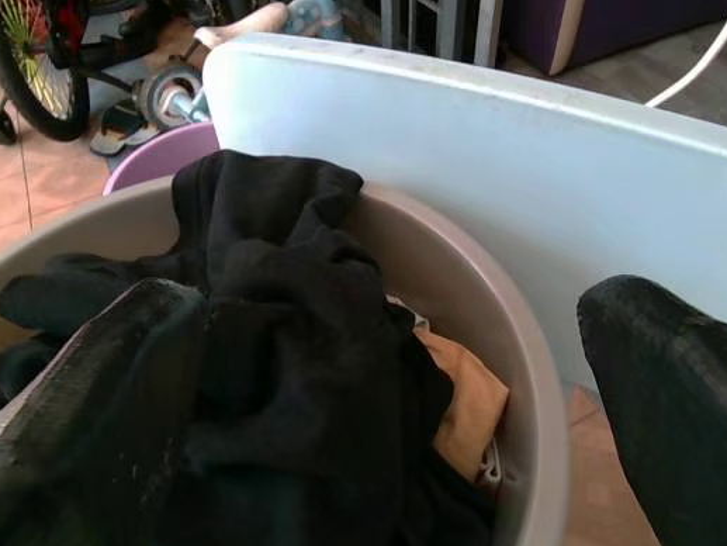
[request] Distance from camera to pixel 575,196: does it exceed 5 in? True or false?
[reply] true
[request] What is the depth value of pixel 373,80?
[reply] Roughly 0.335 m from the viewpoint.
